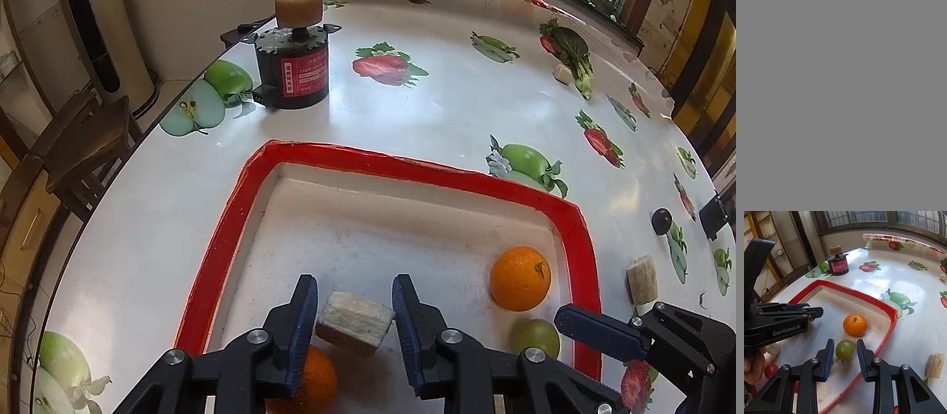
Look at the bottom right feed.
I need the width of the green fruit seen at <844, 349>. Around 2.5 cm
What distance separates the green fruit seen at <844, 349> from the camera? Around 11.4 cm
